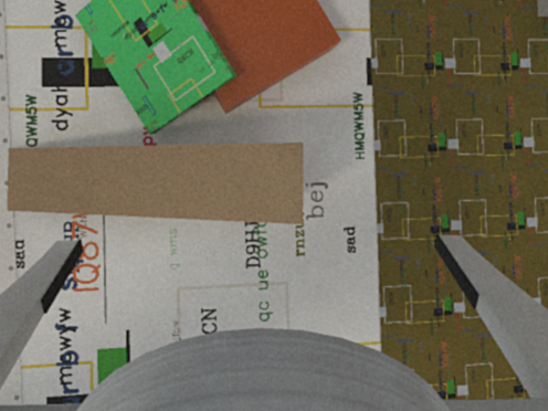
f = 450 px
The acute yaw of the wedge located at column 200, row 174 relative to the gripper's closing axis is 1 deg.
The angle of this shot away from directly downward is 9 deg.
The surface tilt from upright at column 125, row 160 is 63 deg.
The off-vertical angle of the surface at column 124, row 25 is 64 deg.
